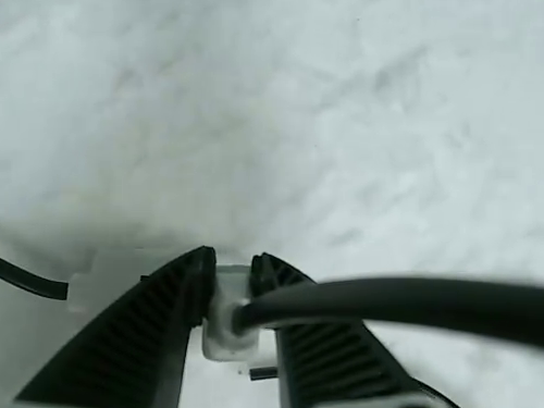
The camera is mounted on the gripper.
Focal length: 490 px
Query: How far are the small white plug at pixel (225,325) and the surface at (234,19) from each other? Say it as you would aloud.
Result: One hundred thirty millimetres
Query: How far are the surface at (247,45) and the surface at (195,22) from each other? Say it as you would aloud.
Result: Twenty-three millimetres
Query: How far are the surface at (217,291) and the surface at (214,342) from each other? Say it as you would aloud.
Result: Thirteen millimetres
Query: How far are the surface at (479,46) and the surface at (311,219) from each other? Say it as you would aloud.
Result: Ninety-nine millimetres
